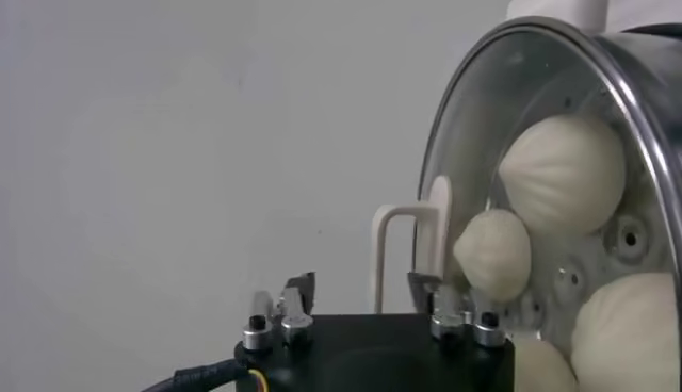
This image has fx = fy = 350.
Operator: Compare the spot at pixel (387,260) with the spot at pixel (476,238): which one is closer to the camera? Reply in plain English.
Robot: The nearer one is the spot at pixel (476,238).
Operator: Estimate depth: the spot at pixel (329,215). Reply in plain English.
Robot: 564 mm, roughly.
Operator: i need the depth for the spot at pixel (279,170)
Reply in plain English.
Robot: I'd estimate 550 mm.
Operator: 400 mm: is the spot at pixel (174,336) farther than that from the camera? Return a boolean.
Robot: True
